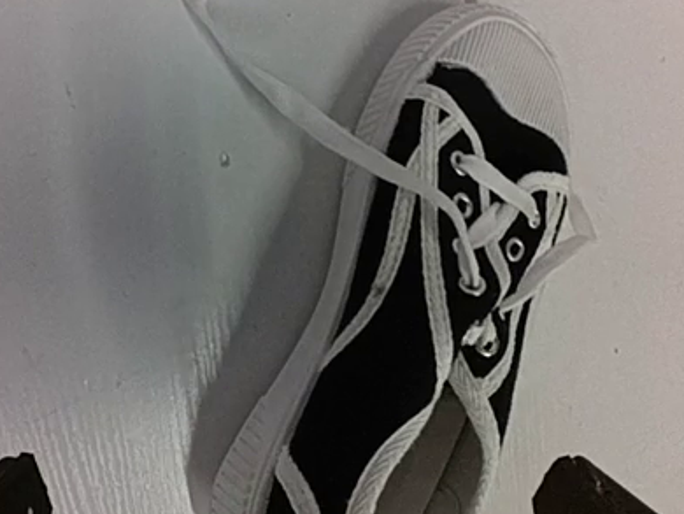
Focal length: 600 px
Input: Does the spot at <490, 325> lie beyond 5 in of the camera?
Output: Yes.
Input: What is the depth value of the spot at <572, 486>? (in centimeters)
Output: About 9.1 cm.
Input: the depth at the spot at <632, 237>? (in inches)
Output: About 12.0 in.
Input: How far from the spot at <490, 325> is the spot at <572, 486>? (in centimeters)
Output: About 11.1 cm.
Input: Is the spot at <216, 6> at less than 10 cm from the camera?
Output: No.
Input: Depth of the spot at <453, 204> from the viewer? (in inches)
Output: About 7.6 in.
